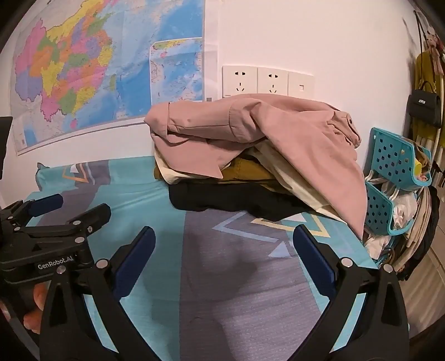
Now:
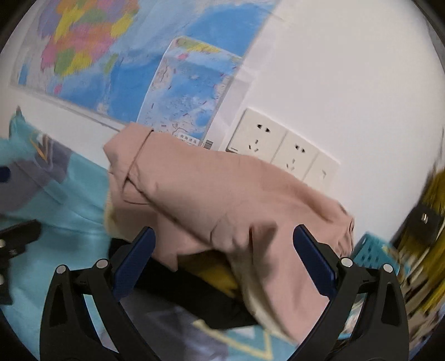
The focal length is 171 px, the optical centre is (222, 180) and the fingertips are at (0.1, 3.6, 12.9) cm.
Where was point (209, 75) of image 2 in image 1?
[187, 58]
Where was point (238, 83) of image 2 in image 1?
[209, 53]
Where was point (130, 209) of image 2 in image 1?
[176, 150]
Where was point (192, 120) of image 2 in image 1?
[191, 90]
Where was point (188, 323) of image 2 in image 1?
[249, 222]
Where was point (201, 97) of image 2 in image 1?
[189, 73]
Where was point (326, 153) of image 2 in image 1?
[295, 71]
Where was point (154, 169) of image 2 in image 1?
[183, 114]
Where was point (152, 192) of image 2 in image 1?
[188, 125]
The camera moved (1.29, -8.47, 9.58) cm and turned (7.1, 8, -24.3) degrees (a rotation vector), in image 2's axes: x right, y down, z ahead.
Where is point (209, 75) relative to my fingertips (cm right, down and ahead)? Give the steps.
Same point in image 1: (187, 58)
Lens distortion: too large to triangulate
Depth by eye ~ 23.9 cm
Right of the camera ~ -2.0 cm
Down from the camera ~ -17.0 cm
From the fingertips = (right, down, depth) - fingertips = (-2.0, -17.0, 23.9) - (0.1, 3.6, 12.9) = (-2.1, -20.6, 11.0) cm
Between the fingers? no
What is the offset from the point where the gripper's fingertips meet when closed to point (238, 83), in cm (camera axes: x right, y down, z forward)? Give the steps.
Same point in image 1: (209, 53)
Lens distortion: too large to triangulate
Depth by eye ~ 24.3 cm
Right of the camera ~ 2.6 cm
Down from the camera ~ -15.7 cm
From the fingertips = (right, down, depth) - fingertips = (2.6, -15.7, 24.3) - (0.1, 3.6, 12.9) = (2.5, -19.3, 11.4) cm
Between the fingers? no
